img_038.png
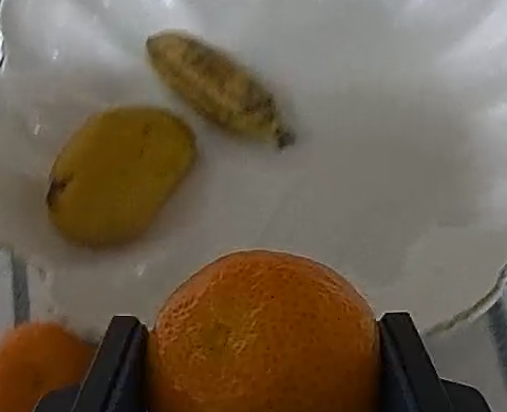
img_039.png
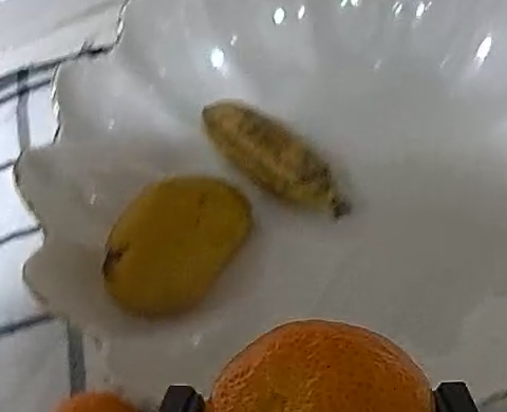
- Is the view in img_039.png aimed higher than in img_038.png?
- yes
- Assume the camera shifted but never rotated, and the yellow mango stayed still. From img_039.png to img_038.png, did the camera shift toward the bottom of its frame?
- yes
